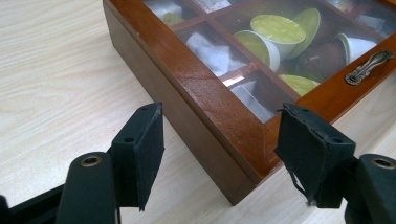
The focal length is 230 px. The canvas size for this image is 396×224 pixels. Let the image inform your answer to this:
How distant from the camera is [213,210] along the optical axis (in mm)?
156

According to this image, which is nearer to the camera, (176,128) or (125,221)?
(125,221)

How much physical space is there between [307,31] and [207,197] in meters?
0.165

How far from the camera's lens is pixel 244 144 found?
12.2 centimetres

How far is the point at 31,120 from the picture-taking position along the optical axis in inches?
7.08

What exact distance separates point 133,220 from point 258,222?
8.3cm

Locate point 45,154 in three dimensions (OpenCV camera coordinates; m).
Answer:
(-0.110, 0.031, 0.166)

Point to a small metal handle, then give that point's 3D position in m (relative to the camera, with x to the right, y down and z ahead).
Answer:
[367,66], at (0.122, -0.033, 0.160)

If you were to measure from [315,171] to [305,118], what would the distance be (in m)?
0.020

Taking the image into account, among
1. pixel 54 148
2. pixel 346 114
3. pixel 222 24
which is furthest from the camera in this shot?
pixel 346 114

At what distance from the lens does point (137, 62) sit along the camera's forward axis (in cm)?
19.0

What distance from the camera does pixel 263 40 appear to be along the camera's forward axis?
7.29 inches

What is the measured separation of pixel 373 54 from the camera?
17.1cm

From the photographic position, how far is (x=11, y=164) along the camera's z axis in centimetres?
16.0

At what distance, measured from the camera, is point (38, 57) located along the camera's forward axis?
217 mm

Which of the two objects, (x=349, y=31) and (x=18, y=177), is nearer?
(x=18, y=177)

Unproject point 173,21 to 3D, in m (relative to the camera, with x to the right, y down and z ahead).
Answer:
(-0.020, -0.074, 0.185)

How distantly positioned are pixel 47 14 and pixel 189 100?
224mm
